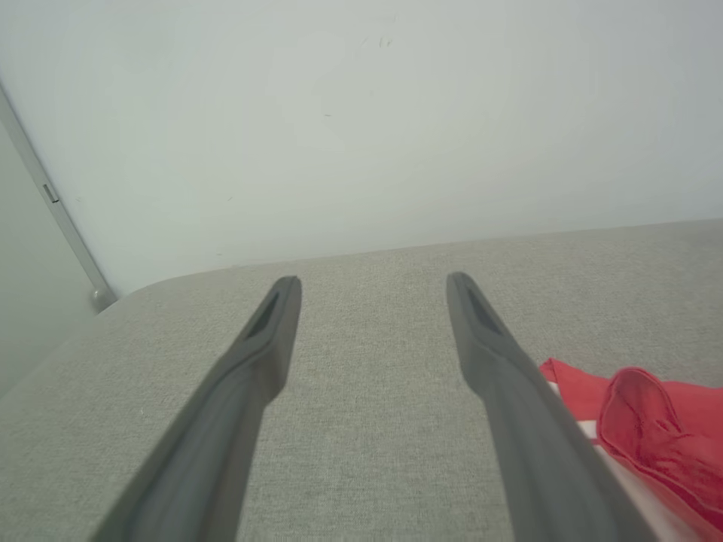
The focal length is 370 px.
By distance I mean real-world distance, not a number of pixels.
The distance from the spot at pixel (713, 51) to the spot at pixel (59, 294) is 121.6 centimeters.
The range from the camera to the spot at pixel (443, 57) is 54.0 centimeters.
When the spot at pixel (59, 294) and the spot at pixel (713, 51) are compared by camera distance, the farther is the spot at pixel (59, 294).
Along the camera's viewing axis, the spot at pixel (176, 283) is 53.8 centimeters out.
Going straight from the spot at pixel (443, 57) to the spot at pixel (337, 305) covers 42.2 centimeters.
In camera coordinates, the spot at pixel (154, 172) has a depth of 70.3 centimeters.
Measured from the camera, the spot at pixel (516, 395) is 6.7 centimeters away.
By my estimate, the spot at pixel (337, 305) is 38.3 centimeters from the camera.
